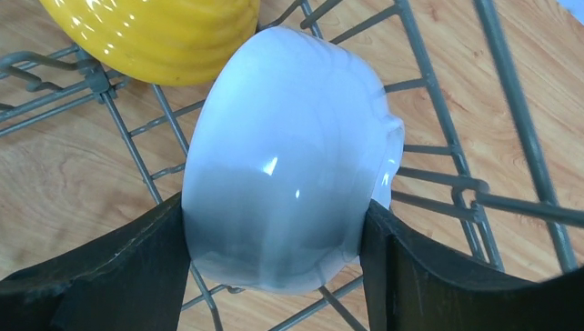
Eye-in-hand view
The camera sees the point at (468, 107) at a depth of 35.2cm.
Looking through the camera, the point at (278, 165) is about 11.5cm away.
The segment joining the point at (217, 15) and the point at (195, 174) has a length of 9.9cm.
